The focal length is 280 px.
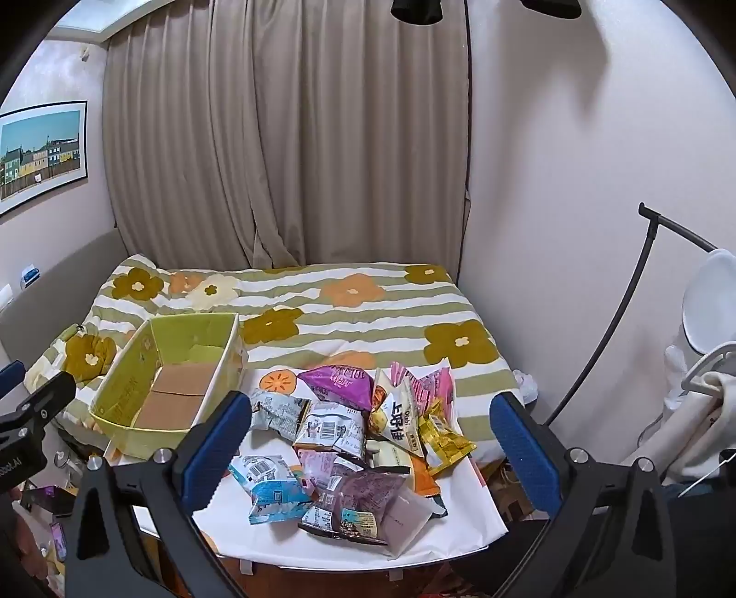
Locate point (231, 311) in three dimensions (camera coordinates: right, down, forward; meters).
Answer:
(-0.591, -0.018, 1.114)

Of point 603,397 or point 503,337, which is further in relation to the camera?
point 503,337

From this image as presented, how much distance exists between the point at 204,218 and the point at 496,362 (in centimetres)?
160.4

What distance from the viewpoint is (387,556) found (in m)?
0.268

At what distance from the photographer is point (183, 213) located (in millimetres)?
1307

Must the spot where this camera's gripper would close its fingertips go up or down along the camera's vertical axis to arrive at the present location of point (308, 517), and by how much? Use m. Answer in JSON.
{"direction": "down", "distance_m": 0.214}

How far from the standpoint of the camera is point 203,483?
66 millimetres

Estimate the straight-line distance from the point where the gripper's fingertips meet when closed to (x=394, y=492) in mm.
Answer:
258

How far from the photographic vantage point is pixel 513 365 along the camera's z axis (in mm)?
1026

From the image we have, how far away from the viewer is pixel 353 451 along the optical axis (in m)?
0.374

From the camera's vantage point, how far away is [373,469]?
334mm

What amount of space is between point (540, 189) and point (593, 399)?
698 mm

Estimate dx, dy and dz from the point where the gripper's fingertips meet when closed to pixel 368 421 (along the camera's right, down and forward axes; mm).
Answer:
(-2, 128, 288)

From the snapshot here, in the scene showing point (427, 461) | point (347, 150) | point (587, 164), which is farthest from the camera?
point (347, 150)

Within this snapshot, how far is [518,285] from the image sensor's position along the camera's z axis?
0.987 meters

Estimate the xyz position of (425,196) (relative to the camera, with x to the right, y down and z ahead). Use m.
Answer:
(0.305, -0.638, 1.403)

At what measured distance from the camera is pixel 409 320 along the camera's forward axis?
3.468 ft

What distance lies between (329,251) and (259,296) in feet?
1.610

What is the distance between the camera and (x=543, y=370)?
0.835 meters

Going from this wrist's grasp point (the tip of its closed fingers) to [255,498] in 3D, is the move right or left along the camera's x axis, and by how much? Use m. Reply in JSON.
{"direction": "left", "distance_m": 0.140}

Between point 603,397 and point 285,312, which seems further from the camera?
point 285,312

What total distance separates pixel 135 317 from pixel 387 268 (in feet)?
4.083

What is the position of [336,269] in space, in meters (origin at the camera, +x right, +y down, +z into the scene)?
(-0.161, -0.226, 1.382)

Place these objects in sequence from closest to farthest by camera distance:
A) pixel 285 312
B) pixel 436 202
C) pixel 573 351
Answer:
pixel 573 351 < pixel 285 312 < pixel 436 202

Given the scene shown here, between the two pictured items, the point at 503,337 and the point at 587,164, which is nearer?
the point at 587,164

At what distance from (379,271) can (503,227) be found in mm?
633

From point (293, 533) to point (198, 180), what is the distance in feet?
5.299
